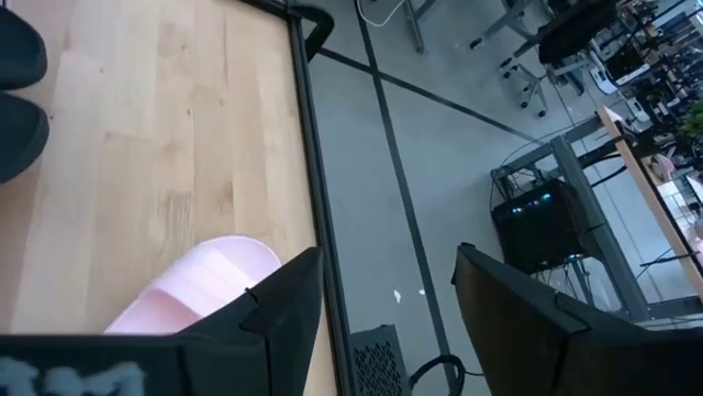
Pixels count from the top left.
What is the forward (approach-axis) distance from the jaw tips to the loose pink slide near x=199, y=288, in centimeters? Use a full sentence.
The remaining forward travel before the fingers are even with the loose pink slide near x=199, y=288 is 19.3 centimeters.
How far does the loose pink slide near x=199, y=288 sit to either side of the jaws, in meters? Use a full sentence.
The lateral offset of the loose pink slide near x=199, y=288 from the gripper fingertips is 0.159 meters left.
